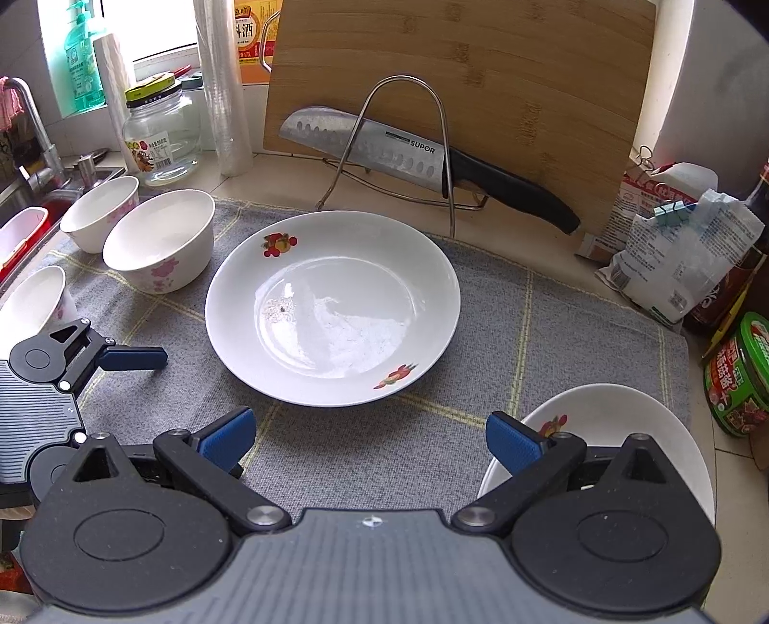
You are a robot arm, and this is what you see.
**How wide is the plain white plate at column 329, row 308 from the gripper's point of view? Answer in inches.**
6.9

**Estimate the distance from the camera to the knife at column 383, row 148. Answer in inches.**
11.6

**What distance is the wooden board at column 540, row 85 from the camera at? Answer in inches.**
8.8

